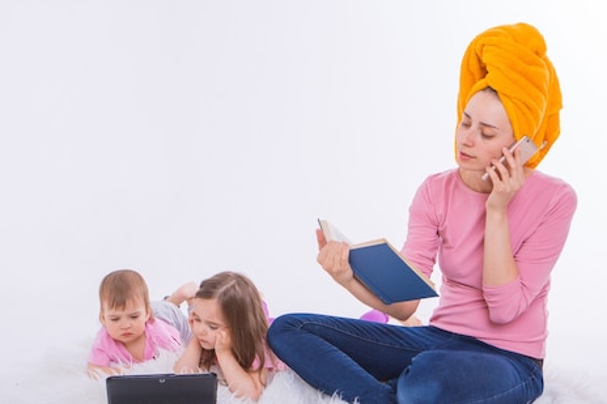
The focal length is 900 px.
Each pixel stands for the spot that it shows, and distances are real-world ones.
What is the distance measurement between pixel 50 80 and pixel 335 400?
109 inches

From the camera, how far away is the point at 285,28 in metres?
4.48

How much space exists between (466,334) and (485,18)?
8.38 feet

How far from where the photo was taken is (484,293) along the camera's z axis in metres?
2.20

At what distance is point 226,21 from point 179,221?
41.9 inches

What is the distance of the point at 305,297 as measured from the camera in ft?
12.7

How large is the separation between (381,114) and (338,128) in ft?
0.80

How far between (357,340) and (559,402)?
0.63 metres

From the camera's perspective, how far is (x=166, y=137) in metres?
4.34

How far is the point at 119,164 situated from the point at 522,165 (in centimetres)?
250

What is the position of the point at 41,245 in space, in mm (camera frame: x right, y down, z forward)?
(-1185, 195, 4065)

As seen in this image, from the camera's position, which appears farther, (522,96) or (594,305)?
(594,305)

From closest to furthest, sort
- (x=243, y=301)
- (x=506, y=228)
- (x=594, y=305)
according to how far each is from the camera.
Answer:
(x=506, y=228), (x=243, y=301), (x=594, y=305)

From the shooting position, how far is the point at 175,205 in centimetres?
419

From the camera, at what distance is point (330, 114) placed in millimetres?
4451

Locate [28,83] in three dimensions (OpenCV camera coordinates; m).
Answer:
(-1.35, -0.58, 4.43)

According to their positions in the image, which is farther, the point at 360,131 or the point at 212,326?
the point at 360,131

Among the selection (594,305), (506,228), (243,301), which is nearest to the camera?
(506,228)

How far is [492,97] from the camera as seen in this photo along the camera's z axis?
88.1 inches

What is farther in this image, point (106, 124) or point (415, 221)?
point (106, 124)

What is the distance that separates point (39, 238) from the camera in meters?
4.09

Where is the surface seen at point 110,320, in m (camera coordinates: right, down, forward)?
(-0.60, 0.37, 2.77)

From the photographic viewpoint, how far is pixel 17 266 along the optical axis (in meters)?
3.97
